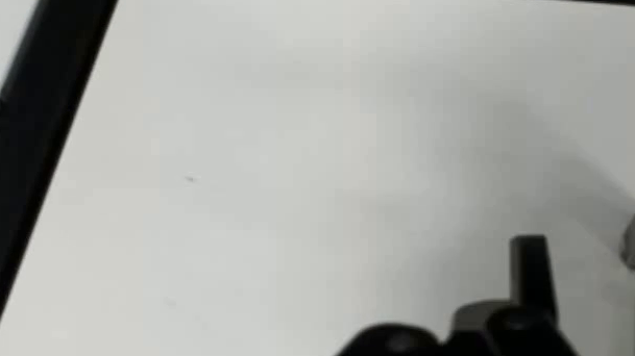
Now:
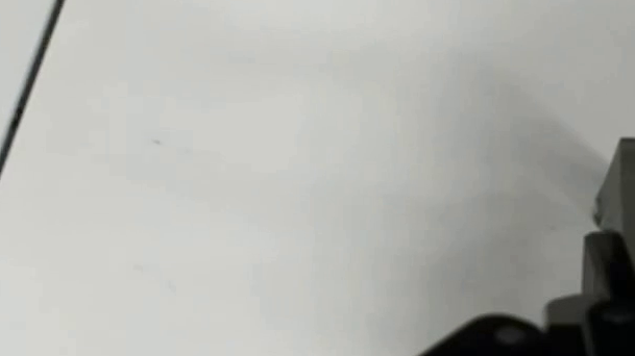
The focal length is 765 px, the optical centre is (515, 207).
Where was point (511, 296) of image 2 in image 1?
hidden
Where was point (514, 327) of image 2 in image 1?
on the gripper
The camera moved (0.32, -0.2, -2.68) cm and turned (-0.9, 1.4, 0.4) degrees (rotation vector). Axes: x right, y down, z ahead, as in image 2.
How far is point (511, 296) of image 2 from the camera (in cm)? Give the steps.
Same point in image 1: hidden, so can't triangulate
Depth by eye ≈ 20.1 cm
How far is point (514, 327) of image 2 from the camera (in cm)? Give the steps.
Same point in image 1: it moves with the camera, so can't triangulate
Depth by eye ≈ 12.0 cm
